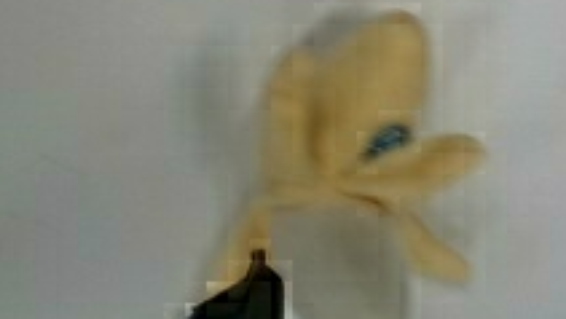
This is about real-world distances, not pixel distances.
Measure the spot at column 414, row 285 to the spot at column 250, row 301, straight line. A rough figure will do. Answer in a sentence.
=> The distance separating the spot at column 414, row 285 and the spot at column 250, row 301 is roughly 161 mm.
Which has the larger distance to the camera, the spot at column 414, row 285 or the spot at column 250, row 301? Answer in a sentence.
=> Of the spot at column 414, row 285 and the spot at column 250, row 301, the one farther from the camera is the spot at column 414, row 285.
Distance of the spot at column 371, row 231 relative to the spot at column 398, row 272? A rough figure will do. Answer in a sentence.
=> The distance from the spot at column 398, row 272 to the spot at column 371, row 231 is 17 mm.
Give me the range from the camera to the spot at column 398, row 272. A rough figure will do. Answer in a sentence.
=> The estimated depth of the spot at column 398, row 272 from the camera is 290 mm.
